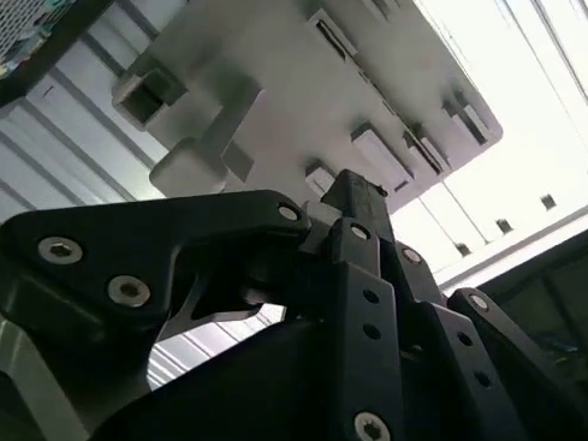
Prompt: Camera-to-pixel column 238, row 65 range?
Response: ~33.8 centimeters.

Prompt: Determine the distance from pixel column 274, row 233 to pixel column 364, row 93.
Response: ~25.3 centimeters.

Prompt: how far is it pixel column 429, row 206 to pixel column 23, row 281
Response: ~35.4 centimeters.

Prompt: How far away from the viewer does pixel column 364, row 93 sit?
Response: ~33.8 centimeters.

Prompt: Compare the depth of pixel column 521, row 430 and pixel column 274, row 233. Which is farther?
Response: Pixel column 274, row 233.

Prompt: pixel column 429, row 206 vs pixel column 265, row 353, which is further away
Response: Pixel column 429, row 206.

